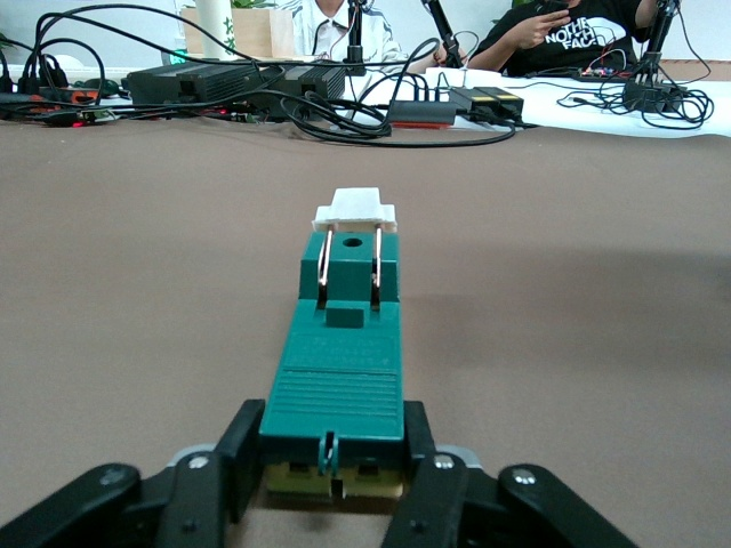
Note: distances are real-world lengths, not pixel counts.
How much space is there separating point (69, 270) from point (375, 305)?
0.660ft

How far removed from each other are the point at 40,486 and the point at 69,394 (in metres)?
0.04

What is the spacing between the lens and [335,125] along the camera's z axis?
1.792 ft

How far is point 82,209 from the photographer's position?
34.3 centimetres

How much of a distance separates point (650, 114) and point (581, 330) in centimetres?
67.1

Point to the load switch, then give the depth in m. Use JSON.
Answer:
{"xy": [343, 343], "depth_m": 0.161}

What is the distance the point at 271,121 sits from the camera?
0.61m

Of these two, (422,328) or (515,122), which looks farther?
(515,122)

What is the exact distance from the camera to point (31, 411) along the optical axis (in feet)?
0.56

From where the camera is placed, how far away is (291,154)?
0.47 m

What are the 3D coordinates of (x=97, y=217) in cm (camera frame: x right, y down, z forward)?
(-20.4, -4.6, 33.0)

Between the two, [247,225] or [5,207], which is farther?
[5,207]

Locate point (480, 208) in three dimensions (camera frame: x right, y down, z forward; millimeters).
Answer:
(89, -56, 354)

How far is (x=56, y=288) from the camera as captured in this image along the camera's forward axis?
0.809 ft

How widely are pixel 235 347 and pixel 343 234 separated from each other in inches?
2.86

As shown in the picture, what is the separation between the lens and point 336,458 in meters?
0.12

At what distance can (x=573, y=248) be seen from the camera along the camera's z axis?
295 millimetres

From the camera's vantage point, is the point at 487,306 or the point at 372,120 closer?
the point at 487,306
